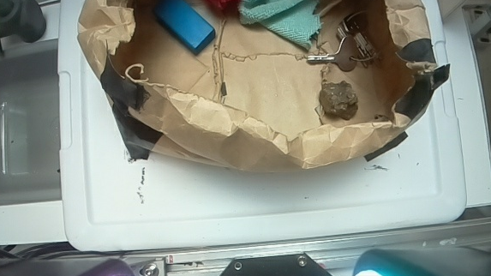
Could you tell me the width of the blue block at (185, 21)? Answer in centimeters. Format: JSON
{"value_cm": 3.3}

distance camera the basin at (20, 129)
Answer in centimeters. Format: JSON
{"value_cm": 30.5}

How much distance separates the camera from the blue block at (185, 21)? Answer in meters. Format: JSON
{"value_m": 0.281}

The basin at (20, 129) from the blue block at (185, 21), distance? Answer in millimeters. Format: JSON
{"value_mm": 221}

